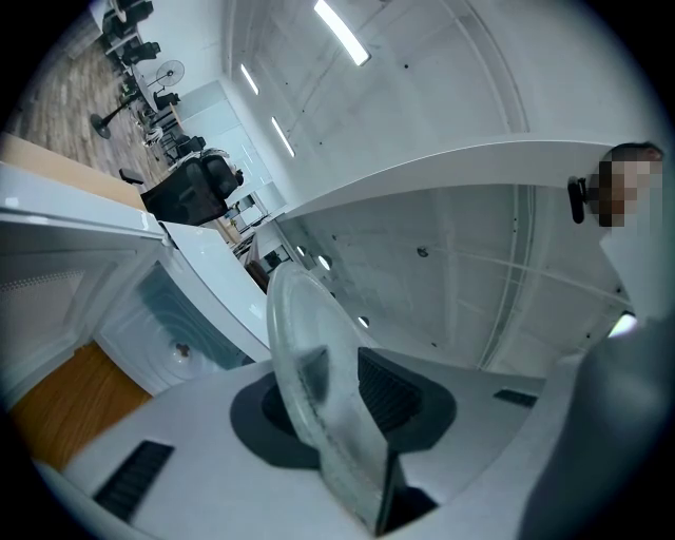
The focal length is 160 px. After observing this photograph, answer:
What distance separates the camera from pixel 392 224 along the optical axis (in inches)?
101.12

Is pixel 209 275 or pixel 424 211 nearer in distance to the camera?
pixel 209 275

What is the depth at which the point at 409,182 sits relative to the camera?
1006 millimetres

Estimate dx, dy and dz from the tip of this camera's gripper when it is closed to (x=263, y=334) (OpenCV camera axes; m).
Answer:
(-0.123, 0.044, 0.110)

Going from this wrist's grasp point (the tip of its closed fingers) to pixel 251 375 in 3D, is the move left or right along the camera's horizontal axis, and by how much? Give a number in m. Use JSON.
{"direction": "left", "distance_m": 0.048}

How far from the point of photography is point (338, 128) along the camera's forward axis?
6.952ft

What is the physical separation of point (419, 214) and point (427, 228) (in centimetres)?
23.8

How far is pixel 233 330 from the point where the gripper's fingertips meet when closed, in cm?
16.2

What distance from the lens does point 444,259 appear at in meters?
2.209

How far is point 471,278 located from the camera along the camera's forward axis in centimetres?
200.5

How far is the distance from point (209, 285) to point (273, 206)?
4939mm

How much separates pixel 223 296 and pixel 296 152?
13.943 feet

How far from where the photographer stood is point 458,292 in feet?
7.668

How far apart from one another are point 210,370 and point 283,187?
4876 mm

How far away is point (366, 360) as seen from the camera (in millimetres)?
86

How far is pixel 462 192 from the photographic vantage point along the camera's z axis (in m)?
1.483

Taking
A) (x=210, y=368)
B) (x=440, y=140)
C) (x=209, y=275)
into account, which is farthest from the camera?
(x=440, y=140)

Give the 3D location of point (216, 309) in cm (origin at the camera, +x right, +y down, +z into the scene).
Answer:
(-14.9, 4.7, 16.5)

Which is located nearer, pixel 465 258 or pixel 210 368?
pixel 210 368

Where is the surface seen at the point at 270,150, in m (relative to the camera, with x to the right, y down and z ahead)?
(-1.854, -3.307, 3.543)

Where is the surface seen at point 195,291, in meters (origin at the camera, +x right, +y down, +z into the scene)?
(-0.168, 0.024, 0.150)

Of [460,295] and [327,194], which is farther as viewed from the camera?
[460,295]

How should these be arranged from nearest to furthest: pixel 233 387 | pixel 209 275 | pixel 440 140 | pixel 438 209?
1. pixel 233 387
2. pixel 209 275
3. pixel 440 140
4. pixel 438 209

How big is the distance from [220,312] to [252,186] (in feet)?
15.601

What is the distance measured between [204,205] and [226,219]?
1237 millimetres

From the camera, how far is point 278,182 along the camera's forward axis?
4.039m

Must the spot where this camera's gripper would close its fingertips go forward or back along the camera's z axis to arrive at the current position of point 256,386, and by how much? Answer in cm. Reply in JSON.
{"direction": "back", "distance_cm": 5.6}
